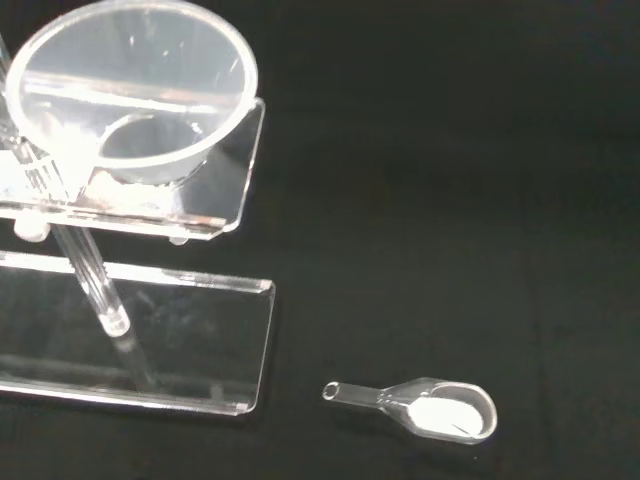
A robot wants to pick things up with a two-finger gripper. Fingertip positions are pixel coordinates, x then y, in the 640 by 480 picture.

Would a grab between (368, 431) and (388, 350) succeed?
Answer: No

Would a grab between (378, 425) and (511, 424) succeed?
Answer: Yes

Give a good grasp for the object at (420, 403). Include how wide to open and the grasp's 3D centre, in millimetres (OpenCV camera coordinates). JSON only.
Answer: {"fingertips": [[426, 457], [460, 362]], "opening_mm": 68, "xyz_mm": [76, 105, 387]}

